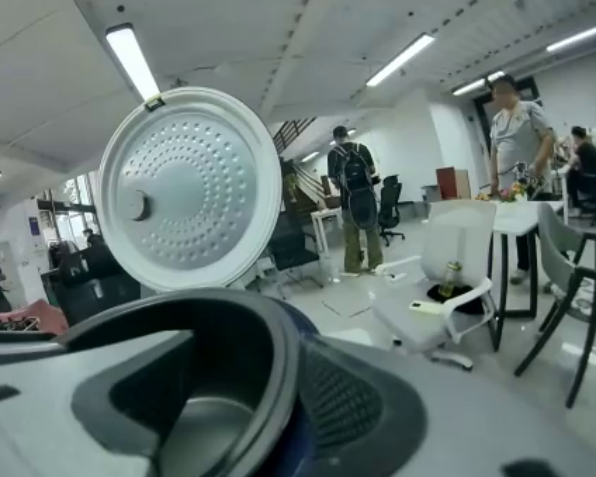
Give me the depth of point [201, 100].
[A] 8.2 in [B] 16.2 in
A
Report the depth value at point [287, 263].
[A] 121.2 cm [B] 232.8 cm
B
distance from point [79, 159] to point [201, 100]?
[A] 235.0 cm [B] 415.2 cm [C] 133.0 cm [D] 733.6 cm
B
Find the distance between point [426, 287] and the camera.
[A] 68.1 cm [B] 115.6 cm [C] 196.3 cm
B
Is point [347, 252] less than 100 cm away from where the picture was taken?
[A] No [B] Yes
A
